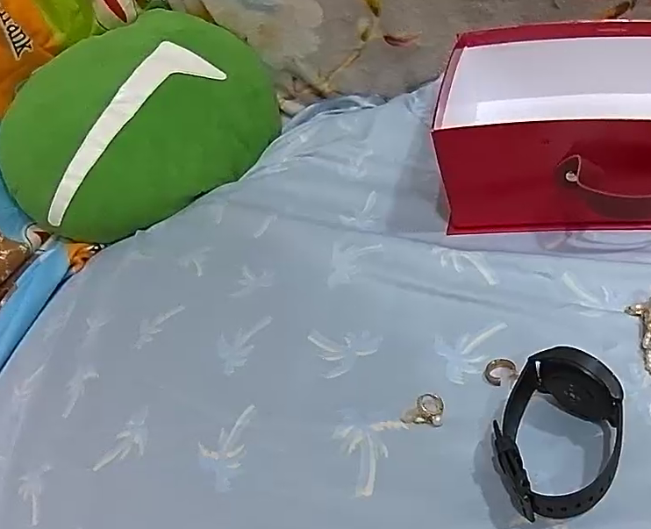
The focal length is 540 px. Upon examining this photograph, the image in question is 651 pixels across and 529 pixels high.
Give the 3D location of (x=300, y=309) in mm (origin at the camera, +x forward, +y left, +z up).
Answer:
(396, 18, -32)

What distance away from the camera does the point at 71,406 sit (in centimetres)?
39.5

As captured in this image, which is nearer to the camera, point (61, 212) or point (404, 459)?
point (404, 459)

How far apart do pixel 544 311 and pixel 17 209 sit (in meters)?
0.60

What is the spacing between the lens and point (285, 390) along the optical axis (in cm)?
33.2

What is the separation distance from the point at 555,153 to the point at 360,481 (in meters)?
0.26

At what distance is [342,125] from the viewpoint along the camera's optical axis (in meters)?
0.62

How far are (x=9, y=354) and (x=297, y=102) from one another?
0.50 metres

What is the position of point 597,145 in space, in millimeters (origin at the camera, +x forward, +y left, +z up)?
(334, -180, 90)

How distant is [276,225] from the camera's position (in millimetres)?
511

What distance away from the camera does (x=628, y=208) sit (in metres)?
0.32

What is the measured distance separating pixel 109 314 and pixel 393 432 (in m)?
0.33

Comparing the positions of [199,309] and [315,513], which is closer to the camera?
[315,513]

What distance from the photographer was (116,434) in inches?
13.77

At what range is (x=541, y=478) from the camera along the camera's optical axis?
226mm

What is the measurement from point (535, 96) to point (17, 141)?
609 millimetres

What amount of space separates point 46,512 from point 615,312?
0.40 meters

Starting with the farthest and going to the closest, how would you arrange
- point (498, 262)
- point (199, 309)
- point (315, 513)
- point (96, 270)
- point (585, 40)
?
point (96, 270), point (585, 40), point (199, 309), point (498, 262), point (315, 513)

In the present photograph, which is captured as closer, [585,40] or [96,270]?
[585,40]

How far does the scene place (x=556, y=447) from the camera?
0.24 m

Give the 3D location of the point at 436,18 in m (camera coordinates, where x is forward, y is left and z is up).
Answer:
(0.607, -0.119, 0.307)

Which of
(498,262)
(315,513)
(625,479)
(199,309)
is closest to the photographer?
(625,479)

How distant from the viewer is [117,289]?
526mm
